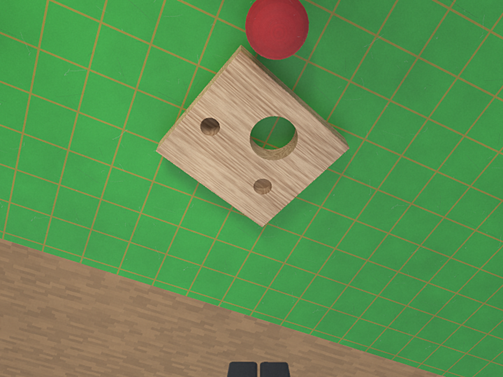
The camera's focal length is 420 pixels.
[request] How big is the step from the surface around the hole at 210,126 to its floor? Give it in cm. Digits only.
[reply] 2
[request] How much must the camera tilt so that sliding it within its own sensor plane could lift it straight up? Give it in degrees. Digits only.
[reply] 59
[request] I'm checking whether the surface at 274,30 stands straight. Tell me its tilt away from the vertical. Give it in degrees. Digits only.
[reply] 81
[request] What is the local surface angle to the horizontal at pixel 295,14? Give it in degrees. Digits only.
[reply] 43
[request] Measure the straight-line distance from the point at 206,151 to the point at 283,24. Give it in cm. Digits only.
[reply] 12
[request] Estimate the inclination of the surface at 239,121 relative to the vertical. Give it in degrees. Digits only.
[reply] 90
